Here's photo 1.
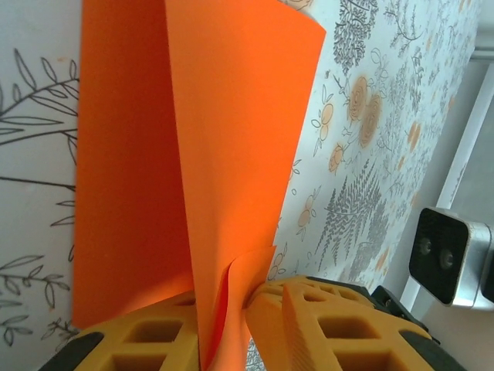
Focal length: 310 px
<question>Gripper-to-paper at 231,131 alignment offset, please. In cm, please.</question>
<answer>Left: 0.6 centimetres, up: 4.4 centimetres.</answer>
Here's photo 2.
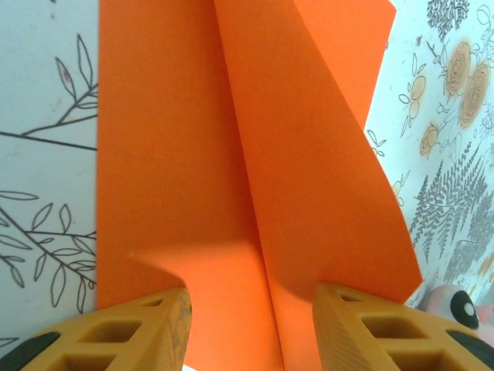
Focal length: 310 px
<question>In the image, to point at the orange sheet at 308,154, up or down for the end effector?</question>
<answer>Up.</answer>
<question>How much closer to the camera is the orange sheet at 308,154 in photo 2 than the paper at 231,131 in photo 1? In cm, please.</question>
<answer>2.5 centimetres.</answer>
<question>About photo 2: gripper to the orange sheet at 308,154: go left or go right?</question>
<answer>Right.</answer>
